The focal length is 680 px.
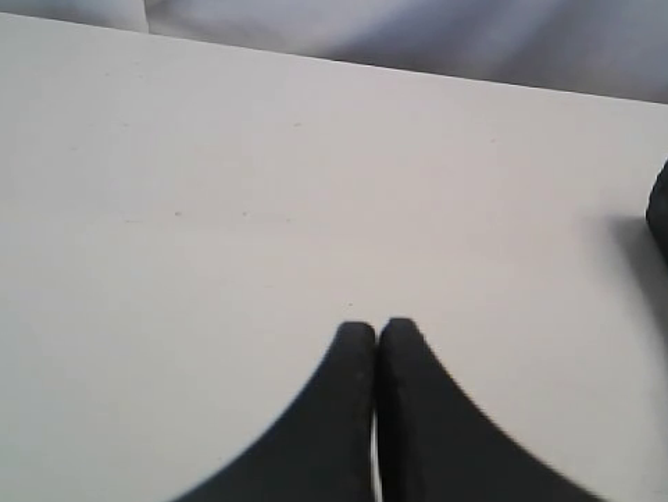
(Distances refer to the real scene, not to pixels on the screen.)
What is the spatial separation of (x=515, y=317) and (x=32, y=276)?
0.911ft

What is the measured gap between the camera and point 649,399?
352 mm

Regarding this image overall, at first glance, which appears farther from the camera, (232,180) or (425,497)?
(232,180)

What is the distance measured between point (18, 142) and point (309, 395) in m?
0.49

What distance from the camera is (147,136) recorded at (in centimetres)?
53.7

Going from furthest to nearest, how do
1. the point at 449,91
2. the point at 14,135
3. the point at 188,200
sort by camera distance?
the point at 449,91 > the point at 14,135 > the point at 188,200

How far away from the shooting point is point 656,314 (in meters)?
0.40

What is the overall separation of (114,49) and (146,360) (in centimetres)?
41.6

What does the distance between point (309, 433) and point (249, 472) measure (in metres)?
0.01

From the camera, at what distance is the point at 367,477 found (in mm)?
70

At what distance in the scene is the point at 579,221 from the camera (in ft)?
1.57

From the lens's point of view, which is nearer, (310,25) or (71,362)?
(71,362)

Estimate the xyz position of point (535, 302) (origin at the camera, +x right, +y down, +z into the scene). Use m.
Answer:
(0.121, 0.031, 0.406)

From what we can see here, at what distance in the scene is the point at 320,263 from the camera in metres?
0.42

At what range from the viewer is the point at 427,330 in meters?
0.38

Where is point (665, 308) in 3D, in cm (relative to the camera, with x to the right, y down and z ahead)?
(20.1, 3.4, 40.9)

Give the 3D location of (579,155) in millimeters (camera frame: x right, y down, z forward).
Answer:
(206, -80, 560)

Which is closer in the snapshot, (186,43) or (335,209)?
(335,209)

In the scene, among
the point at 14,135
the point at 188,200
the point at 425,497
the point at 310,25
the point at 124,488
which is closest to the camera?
the point at 425,497

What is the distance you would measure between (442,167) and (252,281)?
19.7 cm

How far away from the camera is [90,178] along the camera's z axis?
48.6 cm

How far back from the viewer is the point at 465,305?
40.2 cm

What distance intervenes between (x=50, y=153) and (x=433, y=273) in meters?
0.29
